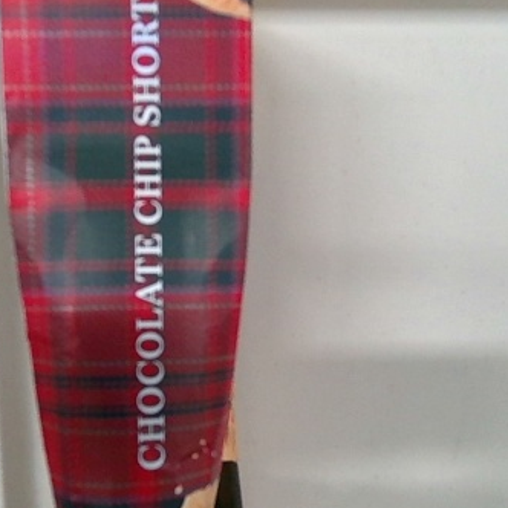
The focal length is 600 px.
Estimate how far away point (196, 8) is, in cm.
7.0
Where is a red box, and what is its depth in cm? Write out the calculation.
Location: (123, 225)
Edges: (20, 284), (244, 284)
Size in pixels = 244 - 20 = 224 px
Physical size ≈ 2.9 cm
Distance from the camera = focal length · physical size / size in pixels = 600 · 2.9 / 224 = 7.8 cm
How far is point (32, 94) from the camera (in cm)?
7.1
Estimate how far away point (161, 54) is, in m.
0.070
